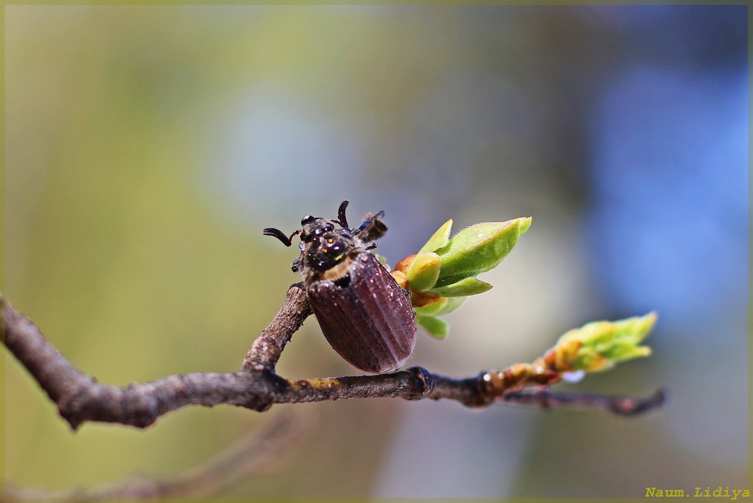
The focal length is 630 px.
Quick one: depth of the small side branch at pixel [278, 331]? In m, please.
0.060 meters.

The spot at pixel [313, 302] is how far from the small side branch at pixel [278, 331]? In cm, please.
0.5 centimeters.

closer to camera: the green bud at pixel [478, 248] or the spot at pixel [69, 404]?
The spot at pixel [69, 404].

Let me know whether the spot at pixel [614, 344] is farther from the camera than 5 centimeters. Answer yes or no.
Yes.

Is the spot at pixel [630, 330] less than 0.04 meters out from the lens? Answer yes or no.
No.

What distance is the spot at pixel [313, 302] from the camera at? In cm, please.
6.2 centimeters.

